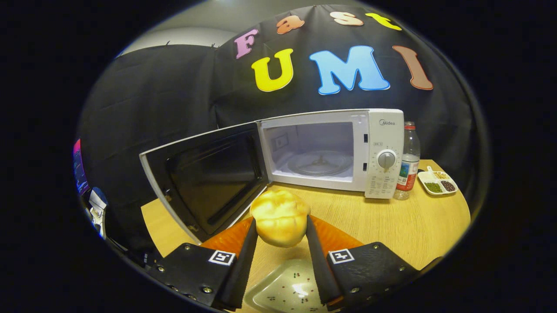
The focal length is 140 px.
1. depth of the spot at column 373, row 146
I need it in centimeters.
25.0
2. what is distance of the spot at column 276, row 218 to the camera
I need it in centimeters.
13.0
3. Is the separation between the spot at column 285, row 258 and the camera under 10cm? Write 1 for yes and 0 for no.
0
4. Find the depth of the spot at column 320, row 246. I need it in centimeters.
8.2
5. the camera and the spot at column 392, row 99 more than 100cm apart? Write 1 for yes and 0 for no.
0
